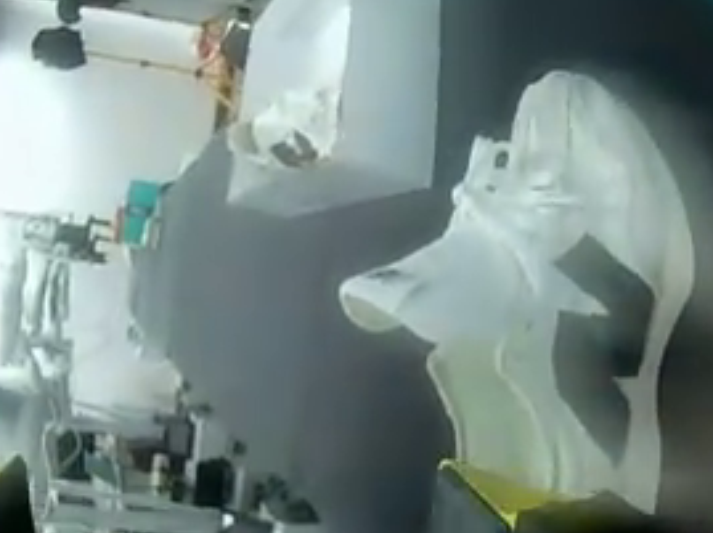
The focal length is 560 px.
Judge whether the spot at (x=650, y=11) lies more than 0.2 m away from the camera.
yes
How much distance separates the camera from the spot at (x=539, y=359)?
The depth is 0.234 m.
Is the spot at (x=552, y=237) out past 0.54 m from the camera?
no
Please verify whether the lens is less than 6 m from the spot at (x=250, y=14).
yes
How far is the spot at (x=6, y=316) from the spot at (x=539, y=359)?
roughly 1.633 m
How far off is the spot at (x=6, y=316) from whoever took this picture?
About 1.426 m.
